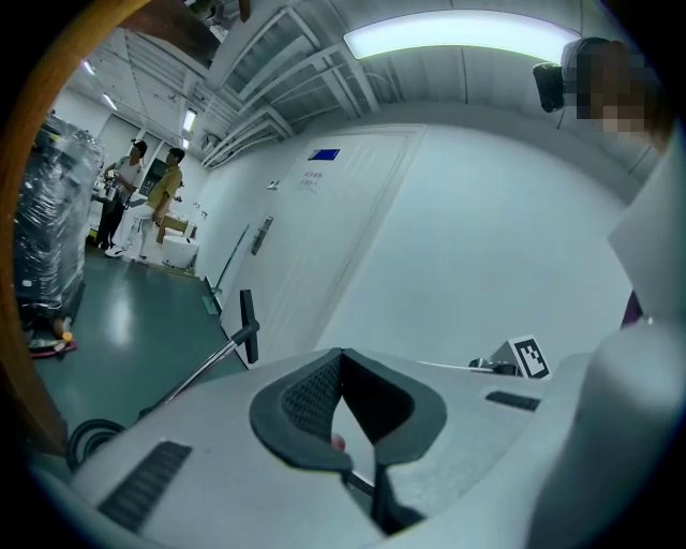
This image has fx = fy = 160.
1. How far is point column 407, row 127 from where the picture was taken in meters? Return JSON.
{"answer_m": 0.879}
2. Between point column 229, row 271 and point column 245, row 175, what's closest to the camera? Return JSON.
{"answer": "point column 229, row 271"}
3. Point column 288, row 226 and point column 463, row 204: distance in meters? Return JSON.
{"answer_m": 1.098}
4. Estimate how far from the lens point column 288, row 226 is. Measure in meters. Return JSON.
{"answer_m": 1.138}
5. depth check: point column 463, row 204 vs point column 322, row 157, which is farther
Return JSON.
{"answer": "point column 322, row 157"}
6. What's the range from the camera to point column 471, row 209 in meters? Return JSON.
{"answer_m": 0.620}
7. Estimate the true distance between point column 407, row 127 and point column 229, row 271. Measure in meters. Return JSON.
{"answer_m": 2.054}
